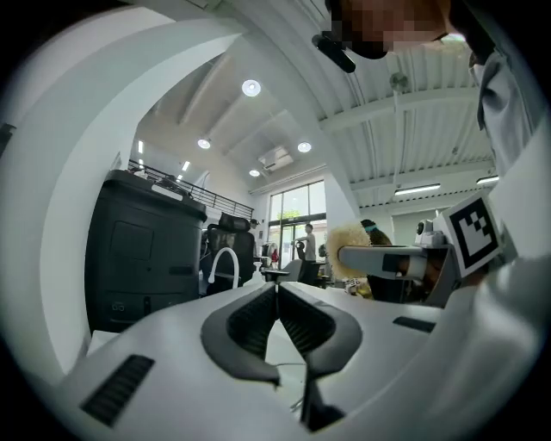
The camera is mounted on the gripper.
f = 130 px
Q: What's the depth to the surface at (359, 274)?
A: 0.5 ft
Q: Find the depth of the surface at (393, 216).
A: 11.4 ft
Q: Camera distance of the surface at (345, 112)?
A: 4.2 ft
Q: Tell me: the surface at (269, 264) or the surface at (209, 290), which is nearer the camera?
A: The surface at (209, 290)
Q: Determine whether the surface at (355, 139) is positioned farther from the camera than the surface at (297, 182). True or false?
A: False
